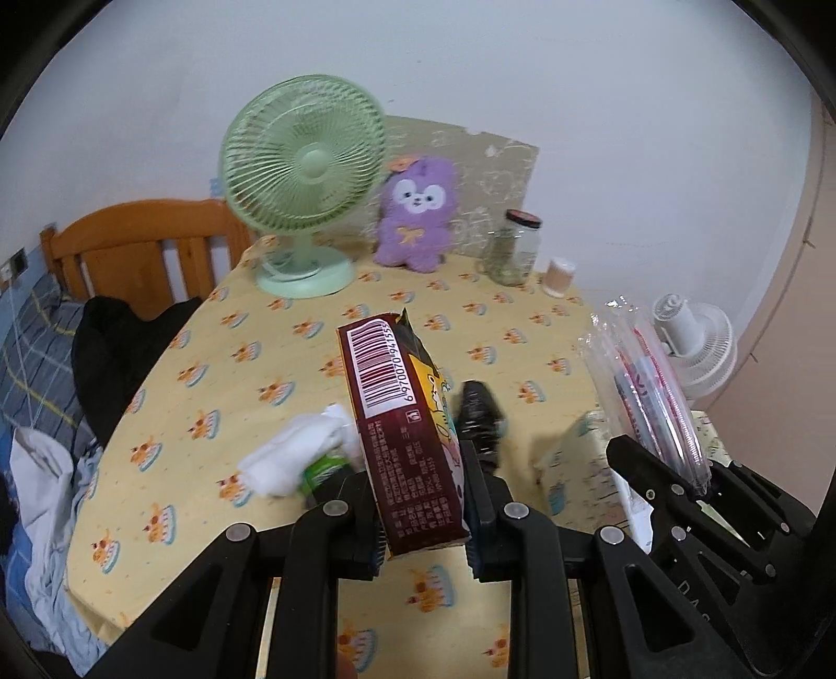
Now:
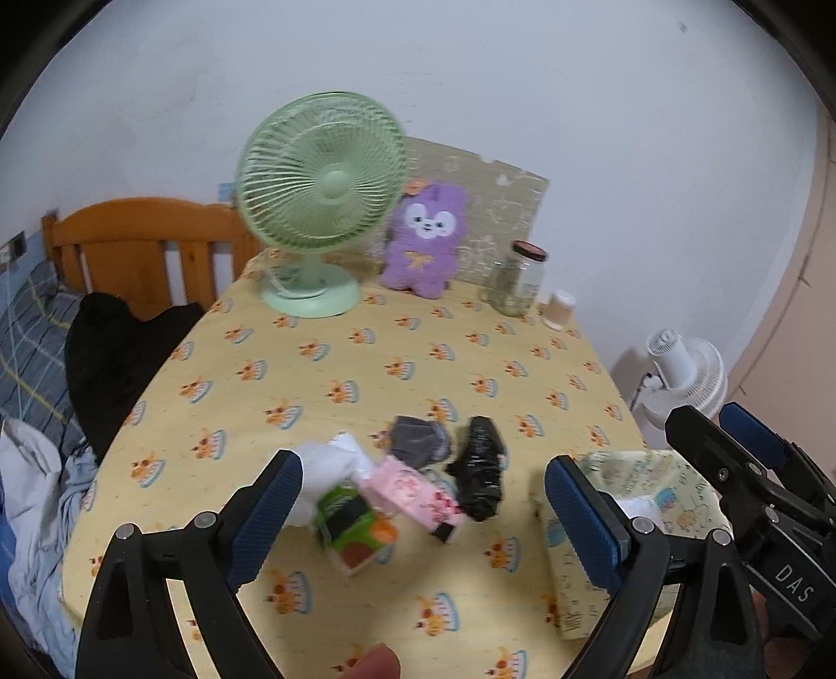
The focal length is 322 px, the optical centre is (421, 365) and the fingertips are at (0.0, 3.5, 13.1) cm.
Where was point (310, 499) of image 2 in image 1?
[293, 469]
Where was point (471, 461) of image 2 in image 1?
[465, 427]
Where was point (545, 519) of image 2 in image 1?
[547, 487]
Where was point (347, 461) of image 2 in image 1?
[332, 431]
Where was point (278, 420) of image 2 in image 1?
[271, 396]
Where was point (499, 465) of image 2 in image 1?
[496, 430]
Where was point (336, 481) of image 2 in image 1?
[321, 451]
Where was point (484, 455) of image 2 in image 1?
[479, 420]
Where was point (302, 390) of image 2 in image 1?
[295, 367]
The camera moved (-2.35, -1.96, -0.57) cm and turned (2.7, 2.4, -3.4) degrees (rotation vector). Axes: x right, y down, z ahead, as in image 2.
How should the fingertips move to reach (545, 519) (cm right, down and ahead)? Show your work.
Match in image 1: (547, 487)
Lens distortion: too large to triangulate
Depth ≈ 27.1 cm
Right of the camera ≈ 12.1 cm
Down from the camera ≈ 15.1 cm
Offset = (right, down, depth) - fingertips = (12.1, 15.1, 27.1) - (0.0, 3.5, 13.1) = (12.1, 11.6, 14.0) cm
Would closing now pinch that exact spot? no
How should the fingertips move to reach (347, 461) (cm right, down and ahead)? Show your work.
Match in image 1: (332, 431)
Lens distortion: small
Corrected for the turn = (332, 431) rotated by (-2.7, -2.4, 3.4) degrees = (312, 442)
Shift in x = 312 - 347 = -35 px
Pixels from centre = 312 - 421 = -109 px
Depth = (focal length × move right - pixels from centre × move ahead) / shift = (322 × (-2.35) - (-109) × (-0.57)) / (-35) = (-756.7 - 62.13) / (-35) = -818.83 / (-35) = 23.4 cm
Right of the camera ≈ -5.7 cm
Down from the camera ≈ 7.4 cm
Offset = (right, down, depth) - fingertips = (-5.7, 7.4, 23.4) - (0.0, 3.5, 13.1) = (-5.7, 3.9, 10.3) cm
Would closing now pinch that exact spot? no
